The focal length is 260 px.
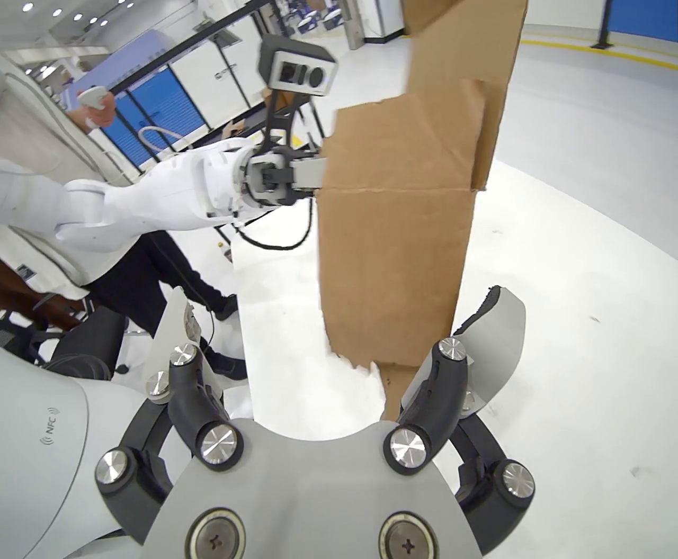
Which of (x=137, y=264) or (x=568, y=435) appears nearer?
(x=568, y=435)

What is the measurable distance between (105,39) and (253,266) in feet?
18.673

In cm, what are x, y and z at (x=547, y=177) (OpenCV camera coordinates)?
(116.6, -49.9, 118.0)

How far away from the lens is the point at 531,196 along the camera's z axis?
0.405 m

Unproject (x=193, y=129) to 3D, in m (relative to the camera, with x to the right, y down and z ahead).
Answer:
(-1.908, -2.234, 3.861)

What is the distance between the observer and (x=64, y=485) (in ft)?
0.766

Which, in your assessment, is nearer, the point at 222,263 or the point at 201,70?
the point at 222,263

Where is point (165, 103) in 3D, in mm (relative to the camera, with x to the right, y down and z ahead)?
(-2154, -2449, 3526)

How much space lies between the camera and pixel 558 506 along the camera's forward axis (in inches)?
7.93

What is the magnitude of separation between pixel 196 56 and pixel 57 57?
1976mm

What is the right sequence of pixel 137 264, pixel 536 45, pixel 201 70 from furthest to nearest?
1. pixel 201 70
2. pixel 536 45
3. pixel 137 264

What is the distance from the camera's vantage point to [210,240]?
2129 millimetres

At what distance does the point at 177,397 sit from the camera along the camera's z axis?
0.073 meters

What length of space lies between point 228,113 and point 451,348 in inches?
188.49

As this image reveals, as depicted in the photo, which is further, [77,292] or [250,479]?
[77,292]

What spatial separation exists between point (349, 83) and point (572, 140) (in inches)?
97.58

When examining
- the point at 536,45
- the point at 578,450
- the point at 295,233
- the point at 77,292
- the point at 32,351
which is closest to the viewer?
the point at 578,450

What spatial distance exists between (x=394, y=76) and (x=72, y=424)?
3384 mm

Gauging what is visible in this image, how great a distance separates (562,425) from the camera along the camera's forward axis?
0.235 metres

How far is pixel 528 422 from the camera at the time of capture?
249 millimetres

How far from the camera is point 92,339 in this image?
41.24 inches

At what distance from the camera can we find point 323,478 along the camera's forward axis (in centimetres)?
5.5

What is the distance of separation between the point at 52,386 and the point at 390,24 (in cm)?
471.4
